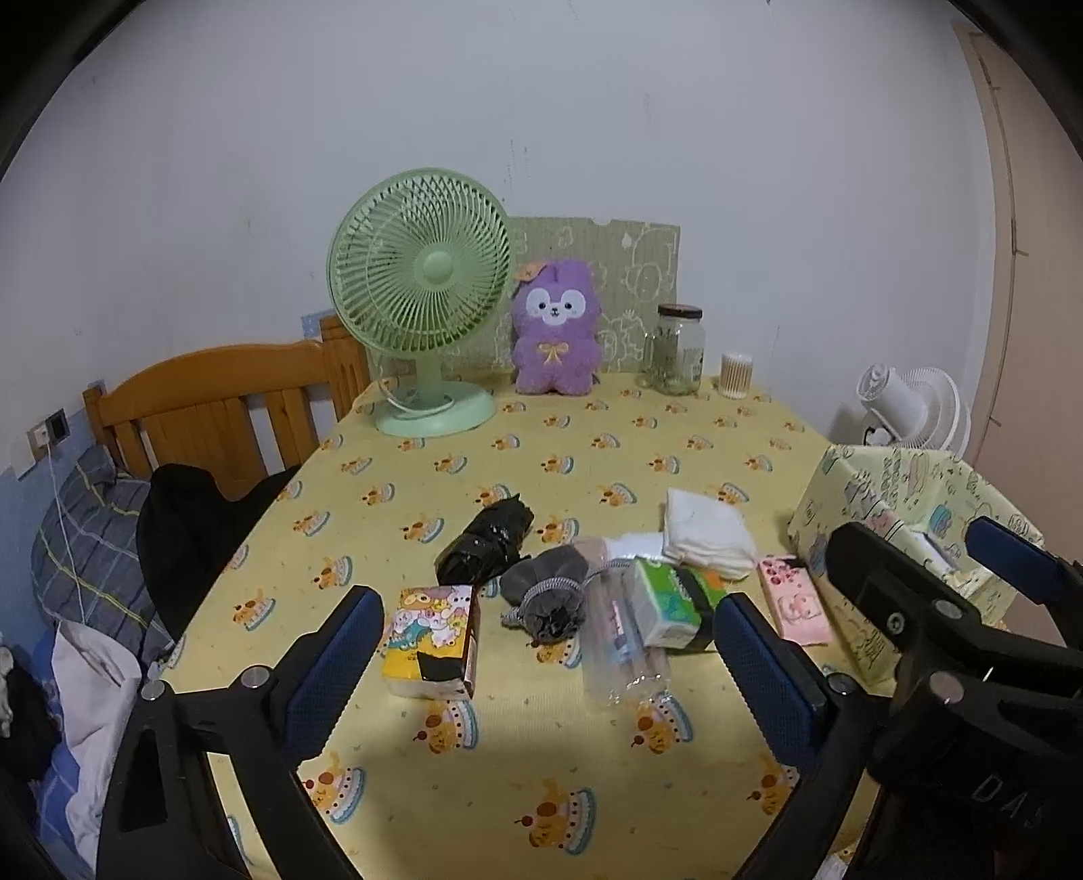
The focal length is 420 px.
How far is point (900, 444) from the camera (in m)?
0.615
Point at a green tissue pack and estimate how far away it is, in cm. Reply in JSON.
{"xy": [671, 601], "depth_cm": 21.4}
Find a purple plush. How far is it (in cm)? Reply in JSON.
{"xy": [556, 339], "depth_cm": 59.4}
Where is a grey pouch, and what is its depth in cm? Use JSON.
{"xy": [545, 594], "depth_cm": 23.8}
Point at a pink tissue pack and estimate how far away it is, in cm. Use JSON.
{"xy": [794, 606], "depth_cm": 24.7}
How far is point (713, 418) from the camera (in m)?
0.554
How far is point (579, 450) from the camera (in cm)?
47.3
